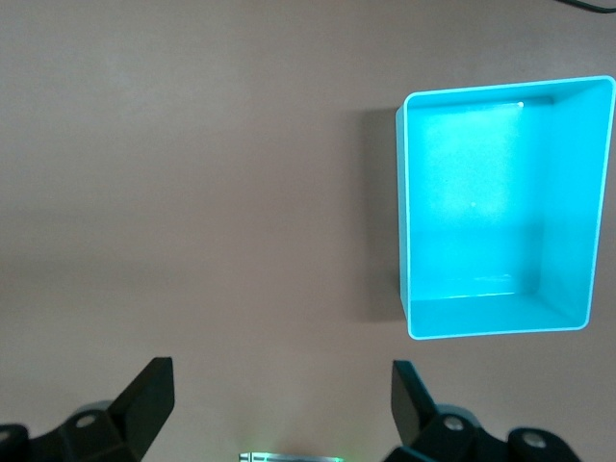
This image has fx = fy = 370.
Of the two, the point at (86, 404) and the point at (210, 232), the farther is the point at (86, 404).
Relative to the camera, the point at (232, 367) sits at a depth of 25.4 inches.
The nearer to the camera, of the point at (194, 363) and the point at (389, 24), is the point at (389, 24).
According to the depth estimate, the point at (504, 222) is 22.3 inches from the camera.
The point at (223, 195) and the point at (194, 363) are 11.9 inches apart.
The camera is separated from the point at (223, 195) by 22.4 inches.
